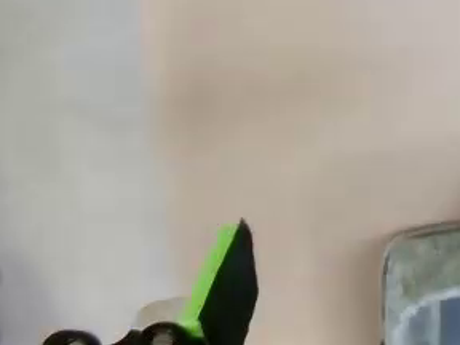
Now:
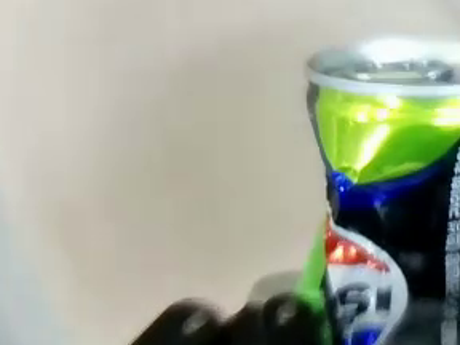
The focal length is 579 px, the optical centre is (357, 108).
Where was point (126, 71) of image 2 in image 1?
out of view
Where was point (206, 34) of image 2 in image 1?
out of view
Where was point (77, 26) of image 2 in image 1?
out of view
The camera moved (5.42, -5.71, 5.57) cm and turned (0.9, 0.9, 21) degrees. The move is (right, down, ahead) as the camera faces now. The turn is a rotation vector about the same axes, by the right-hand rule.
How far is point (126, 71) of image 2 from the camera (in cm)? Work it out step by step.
In image 1: out of view, so can't triangulate
Depth ≈ 30.4 cm
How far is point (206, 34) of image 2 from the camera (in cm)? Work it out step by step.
In image 1: out of view, so can't triangulate
Depth ≈ 31.6 cm
